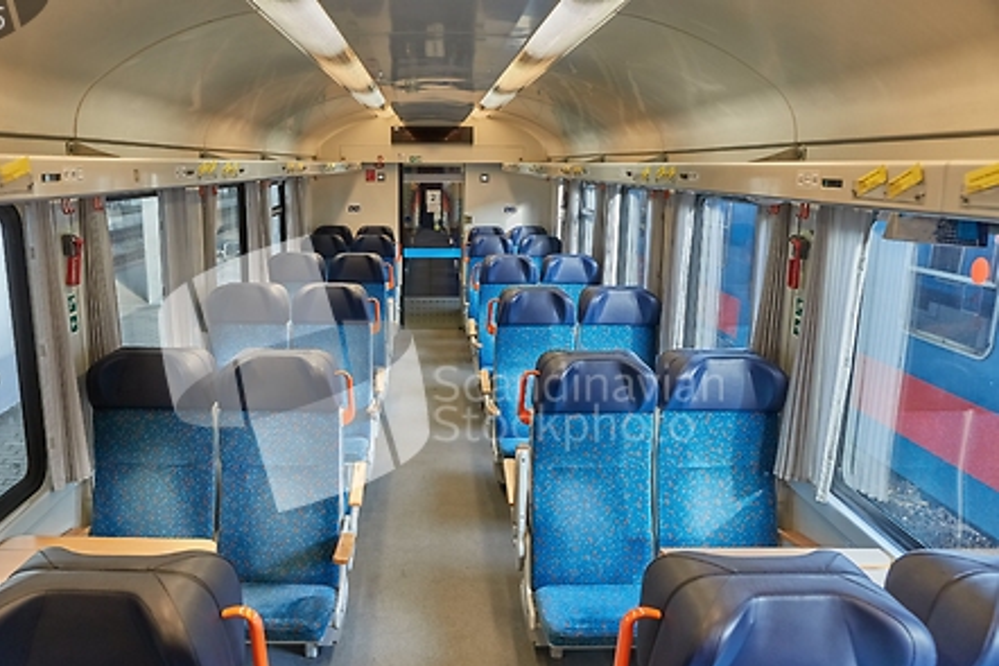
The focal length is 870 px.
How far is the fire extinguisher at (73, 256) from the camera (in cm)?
449.6
